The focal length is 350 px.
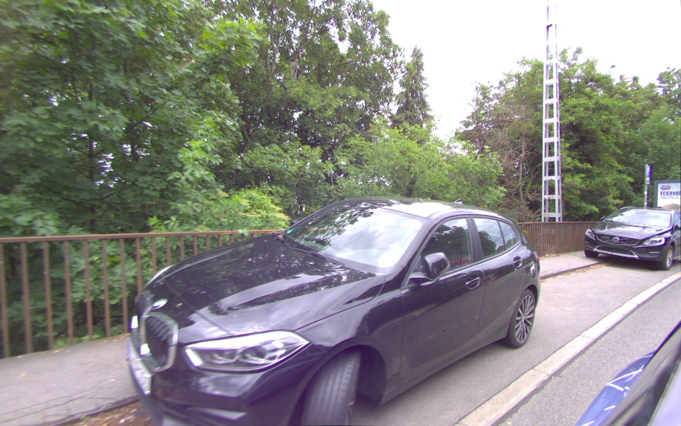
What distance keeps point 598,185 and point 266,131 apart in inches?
625

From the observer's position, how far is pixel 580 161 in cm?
1563

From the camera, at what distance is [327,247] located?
13.0 ft

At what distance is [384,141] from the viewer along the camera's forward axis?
972 centimetres

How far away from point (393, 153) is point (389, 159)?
841 mm

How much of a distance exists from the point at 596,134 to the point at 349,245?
17668 millimetres

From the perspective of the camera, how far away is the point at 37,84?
3.89 meters

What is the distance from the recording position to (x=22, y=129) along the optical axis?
378cm

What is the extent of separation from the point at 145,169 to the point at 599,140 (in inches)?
735

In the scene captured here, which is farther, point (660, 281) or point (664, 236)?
point (664, 236)

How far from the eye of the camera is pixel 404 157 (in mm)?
9870

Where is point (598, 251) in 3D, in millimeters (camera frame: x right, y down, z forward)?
(7584, 1198, 10187)

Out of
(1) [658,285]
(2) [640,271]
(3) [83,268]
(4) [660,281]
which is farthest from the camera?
(2) [640,271]

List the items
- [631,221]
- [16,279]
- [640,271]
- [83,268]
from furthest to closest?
[631,221]
[640,271]
[16,279]
[83,268]

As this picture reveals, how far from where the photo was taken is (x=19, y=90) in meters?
5.41

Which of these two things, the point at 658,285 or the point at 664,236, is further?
the point at 664,236

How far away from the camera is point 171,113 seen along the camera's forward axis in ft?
17.1

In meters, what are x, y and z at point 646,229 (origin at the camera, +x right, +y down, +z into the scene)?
(7.93, 0.51, 9.00)

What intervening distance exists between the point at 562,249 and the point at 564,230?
568mm

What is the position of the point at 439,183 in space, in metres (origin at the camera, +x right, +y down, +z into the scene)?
(3.54, -0.85, 12.06)

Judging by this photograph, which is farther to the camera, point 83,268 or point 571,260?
point 571,260

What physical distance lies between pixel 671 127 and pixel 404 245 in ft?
72.5

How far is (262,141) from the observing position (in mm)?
13428
